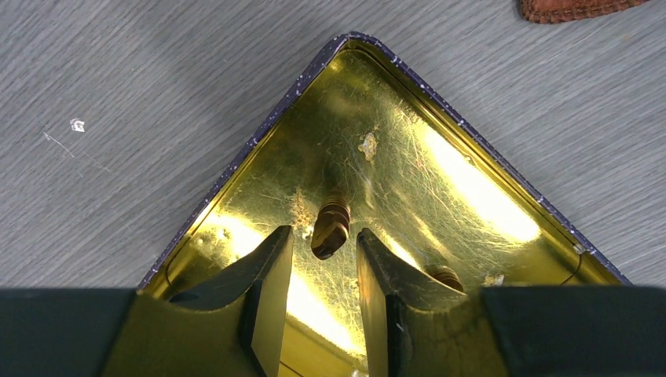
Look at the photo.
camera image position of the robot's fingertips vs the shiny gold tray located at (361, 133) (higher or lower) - lower
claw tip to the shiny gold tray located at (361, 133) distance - 5.5 centimeters
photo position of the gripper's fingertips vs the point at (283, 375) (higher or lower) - higher
